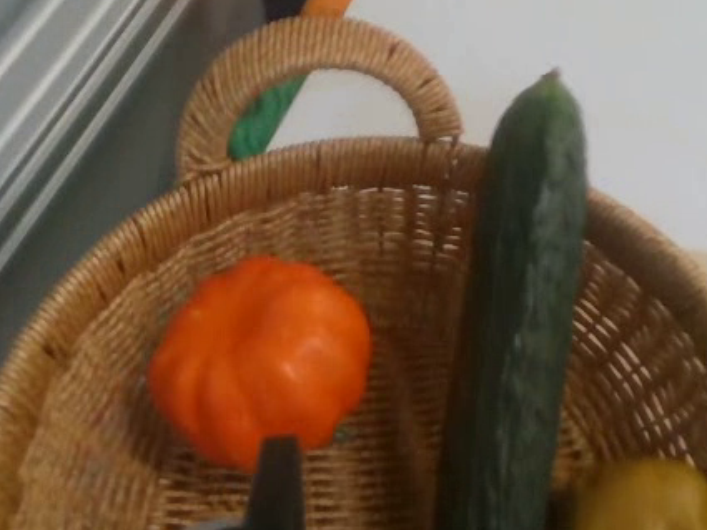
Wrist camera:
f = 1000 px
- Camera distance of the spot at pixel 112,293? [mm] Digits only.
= 362
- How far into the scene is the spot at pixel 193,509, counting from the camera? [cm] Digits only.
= 36.9
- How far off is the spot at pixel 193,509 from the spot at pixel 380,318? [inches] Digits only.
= 4.3
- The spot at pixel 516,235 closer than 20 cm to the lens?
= no
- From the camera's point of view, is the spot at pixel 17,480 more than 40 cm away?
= no
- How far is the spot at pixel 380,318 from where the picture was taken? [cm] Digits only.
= 41.7
